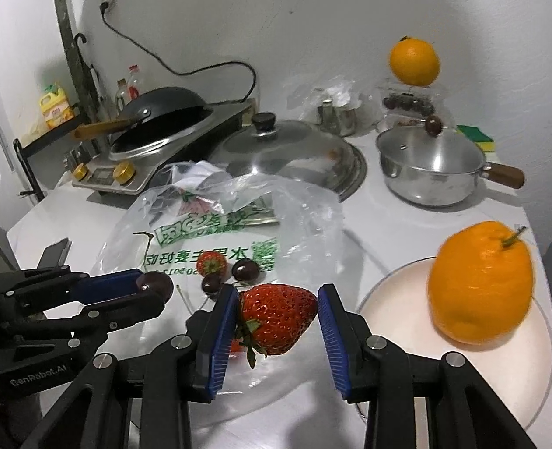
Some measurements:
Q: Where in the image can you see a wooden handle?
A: (x=504, y=175)
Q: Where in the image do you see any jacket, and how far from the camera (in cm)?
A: I can't tell, because I don't see any jacket.
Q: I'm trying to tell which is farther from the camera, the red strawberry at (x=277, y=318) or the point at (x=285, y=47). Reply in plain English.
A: Comparing how far the red strawberry at (x=277, y=318) and the point at (x=285, y=47) are from the camera, the farther is the point at (x=285, y=47).
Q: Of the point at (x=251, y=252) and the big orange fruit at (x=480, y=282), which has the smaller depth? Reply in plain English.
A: The point at (x=251, y=252) and the big orange fruit at (x=480, y=282) differ in depth, and the closer of them is the big orange fruit at (x=480, y=282).
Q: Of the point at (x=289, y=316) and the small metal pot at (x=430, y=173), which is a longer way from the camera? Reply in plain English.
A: Measured from the camera, the farther of the point at (x=289, y=316) and the small metal pot at (x=430, y=173) is the small metal pot at (x=430, y=173).
